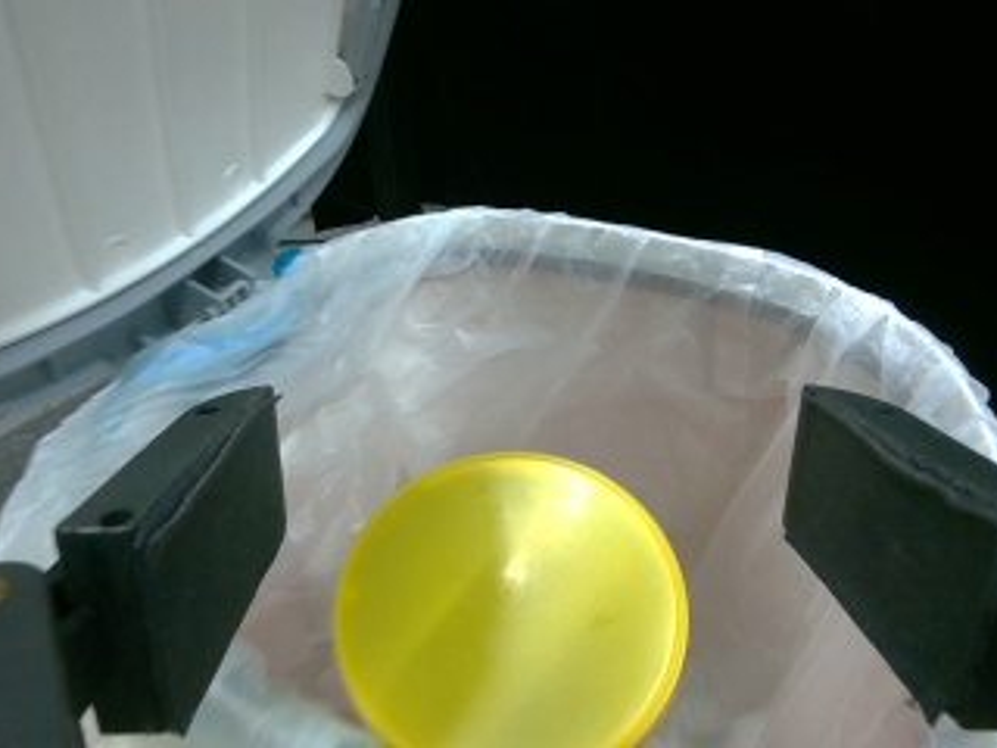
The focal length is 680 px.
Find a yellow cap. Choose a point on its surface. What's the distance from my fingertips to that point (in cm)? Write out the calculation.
Where the fingertips would meet: pixel (540, 419), depth ≈ 11.4 cm
Yellow cap: pixel (512, 599), depth ≈ 13.9 cm
Forward = object depth - fingertip depth = 13.9 - 11.4 = 2.5 cm
Right of the fingertips ≈ -0.4 cm
Down from the fingertips ≈ 3.9 cm
Total distance = √(forward² + right² + down²) = √(2.5² + (-0.4)² + 3.9²) = 4.6 cm
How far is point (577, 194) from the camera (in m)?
0.814
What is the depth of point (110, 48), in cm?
14.5
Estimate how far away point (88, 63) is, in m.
0.142
